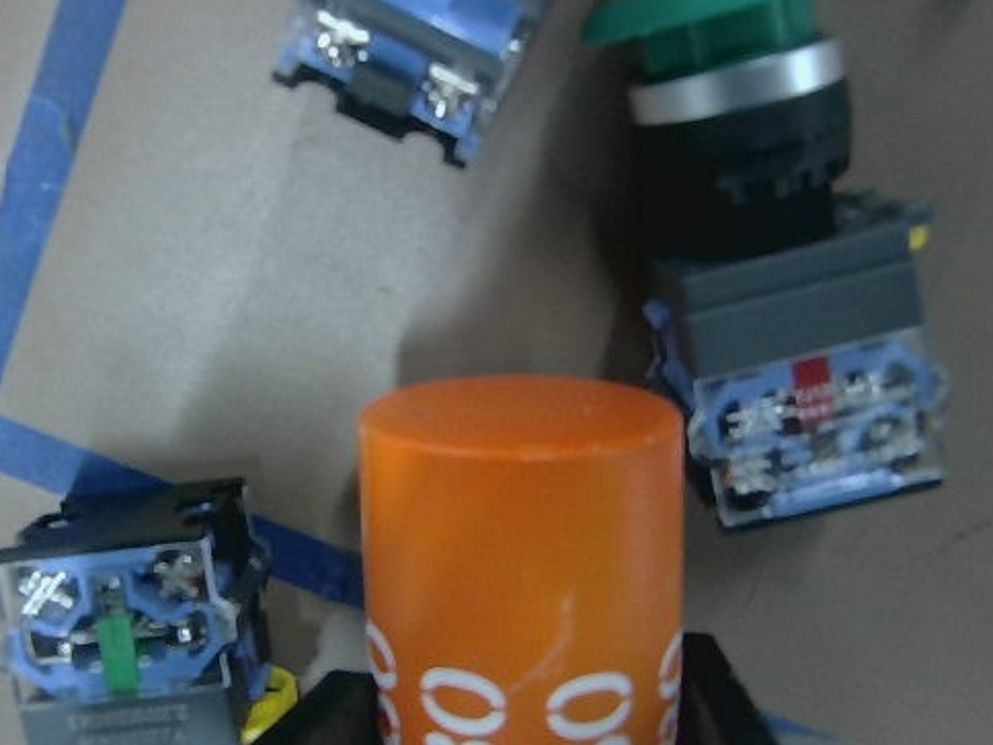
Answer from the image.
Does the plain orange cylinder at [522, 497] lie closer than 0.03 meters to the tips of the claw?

no

